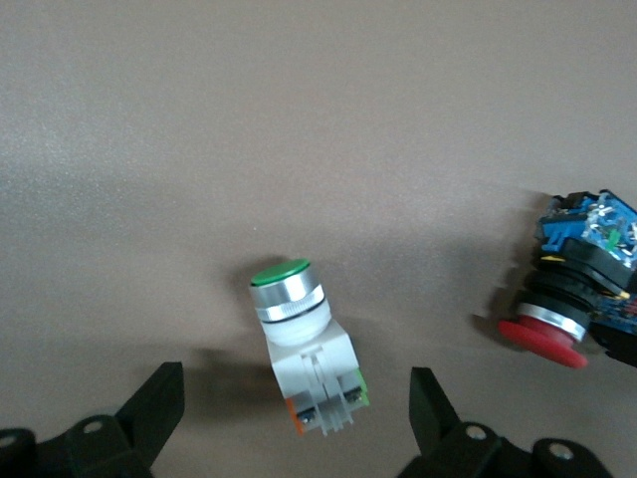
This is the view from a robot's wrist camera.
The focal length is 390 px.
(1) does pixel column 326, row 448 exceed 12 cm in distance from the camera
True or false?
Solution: True.
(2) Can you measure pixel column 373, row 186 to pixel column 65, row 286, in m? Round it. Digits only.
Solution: 0.13
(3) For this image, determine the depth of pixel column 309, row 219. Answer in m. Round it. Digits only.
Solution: 0.17
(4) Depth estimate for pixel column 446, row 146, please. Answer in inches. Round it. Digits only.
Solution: 7
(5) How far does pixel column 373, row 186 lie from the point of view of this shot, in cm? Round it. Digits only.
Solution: 17
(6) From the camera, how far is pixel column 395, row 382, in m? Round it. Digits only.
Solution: 0.18
